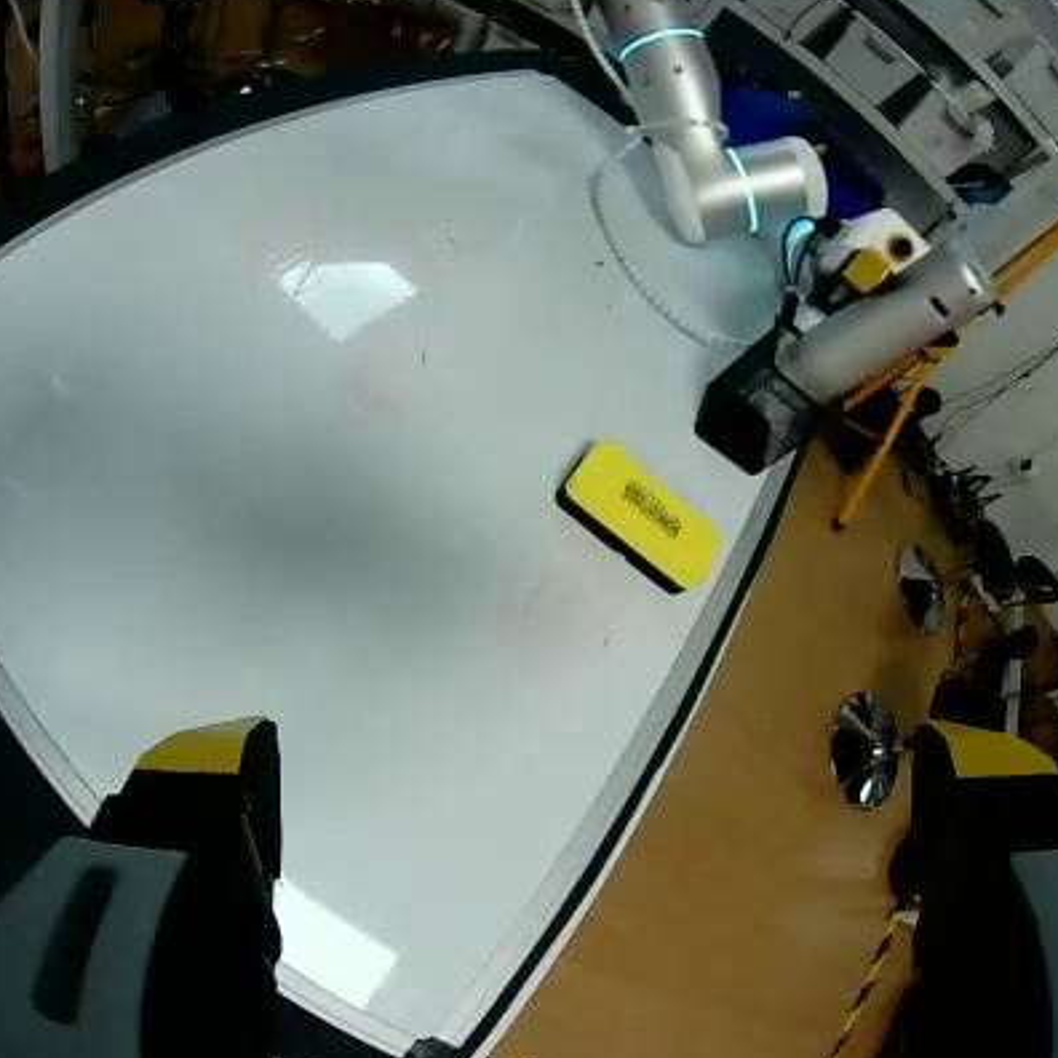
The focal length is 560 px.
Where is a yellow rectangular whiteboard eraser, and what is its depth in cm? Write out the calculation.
Position in the image: (615, 495)
Edge pixels: (578, 465), (707, 573)
Size in pixels = sqrt((707 - 578)**2 + (573 - 465)**2) = 168 px
Real size ~ 11.1 cm
Distance from the camera = focal length * real size / size in pixels = 560 * 11.1 / 168 = 37.0 cm
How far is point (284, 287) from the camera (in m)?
0.326
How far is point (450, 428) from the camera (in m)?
0.346
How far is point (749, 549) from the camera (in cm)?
43.2
